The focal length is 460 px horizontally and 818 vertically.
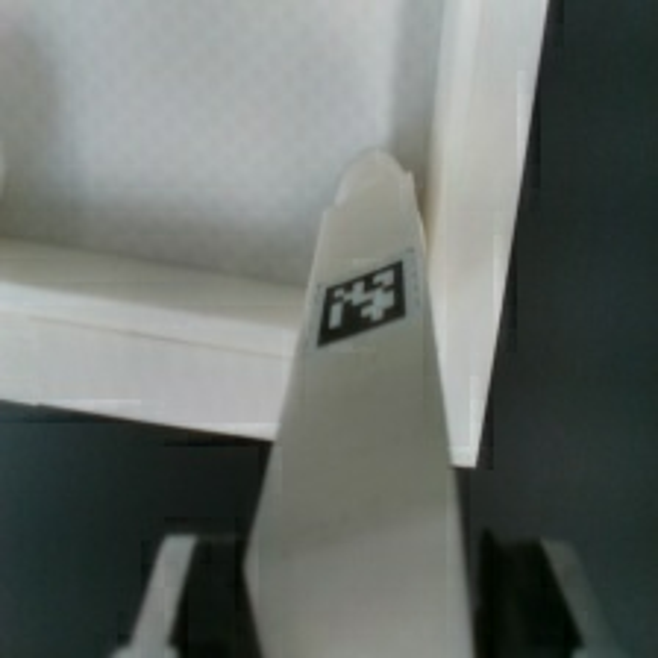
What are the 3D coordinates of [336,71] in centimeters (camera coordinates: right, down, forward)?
(0.1, -5.3, 17.3)

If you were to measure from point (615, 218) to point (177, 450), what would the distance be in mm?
195

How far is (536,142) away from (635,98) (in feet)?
0.12

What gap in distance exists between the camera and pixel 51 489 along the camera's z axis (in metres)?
0.22

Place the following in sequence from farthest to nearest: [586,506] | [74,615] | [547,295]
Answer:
1. [74,615]
2. [586,506]
3. [547,295]

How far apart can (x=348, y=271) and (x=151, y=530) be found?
15.0cm

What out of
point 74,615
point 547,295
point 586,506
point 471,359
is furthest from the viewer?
point 74,615

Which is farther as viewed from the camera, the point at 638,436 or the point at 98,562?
the point at 98,562

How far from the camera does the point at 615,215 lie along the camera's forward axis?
0.19 meters

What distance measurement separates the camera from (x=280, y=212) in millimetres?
185

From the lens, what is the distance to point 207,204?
18.5 cm

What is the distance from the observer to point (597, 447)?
0.21 m

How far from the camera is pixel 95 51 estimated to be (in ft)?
0.57

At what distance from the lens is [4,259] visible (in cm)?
18.1

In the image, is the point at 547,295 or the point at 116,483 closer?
the point at 547,295

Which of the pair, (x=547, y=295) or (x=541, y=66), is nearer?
(x=541, y=66)

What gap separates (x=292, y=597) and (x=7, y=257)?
166 mm

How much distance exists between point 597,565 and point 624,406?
49 mm

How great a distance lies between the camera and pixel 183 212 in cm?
18.6

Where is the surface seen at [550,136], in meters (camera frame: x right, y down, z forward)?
(0.083, -0.040, 0.179)

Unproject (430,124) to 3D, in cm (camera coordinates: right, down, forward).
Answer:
(3.7, -4.2, 17.6)

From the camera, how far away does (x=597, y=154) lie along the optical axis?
18.0 cm
